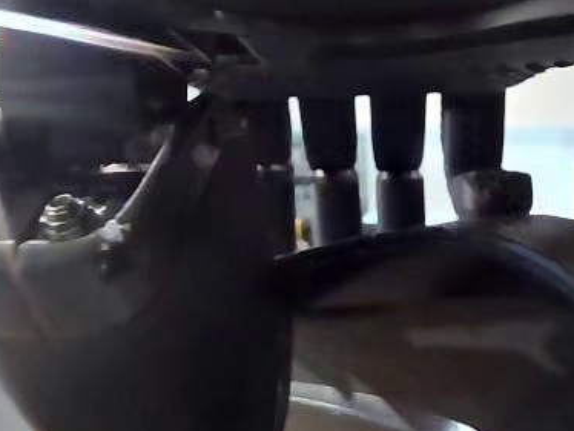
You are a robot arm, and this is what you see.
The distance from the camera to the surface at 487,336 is 7.8 cm.
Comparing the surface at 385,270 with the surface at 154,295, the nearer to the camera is the surface at 154,295.
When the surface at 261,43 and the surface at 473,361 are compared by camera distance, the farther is the surface at 473,361.
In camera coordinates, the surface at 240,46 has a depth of 5.9 cm.
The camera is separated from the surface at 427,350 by 8.0 cm.
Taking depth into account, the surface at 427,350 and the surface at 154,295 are 4.8 cm apart.
